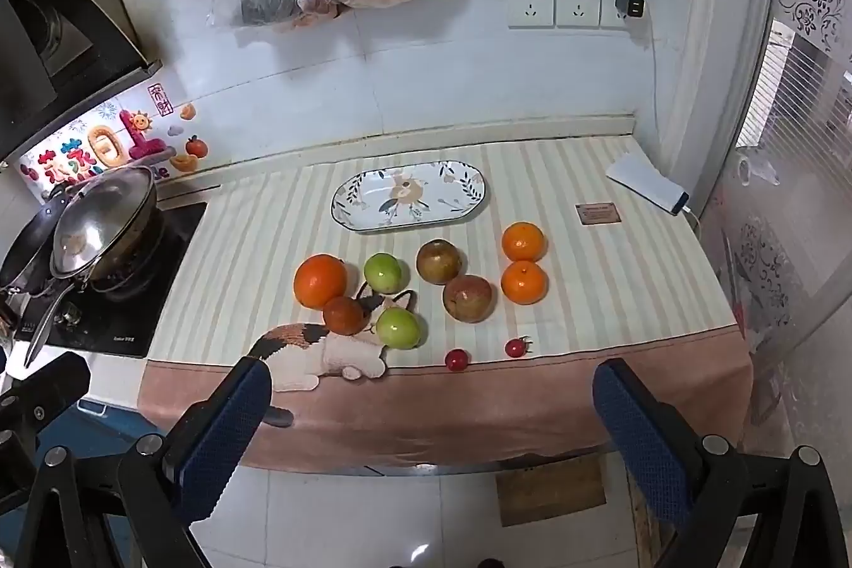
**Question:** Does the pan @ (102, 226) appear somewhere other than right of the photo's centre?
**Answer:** yes

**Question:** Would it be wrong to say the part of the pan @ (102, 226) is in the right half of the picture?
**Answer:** yes

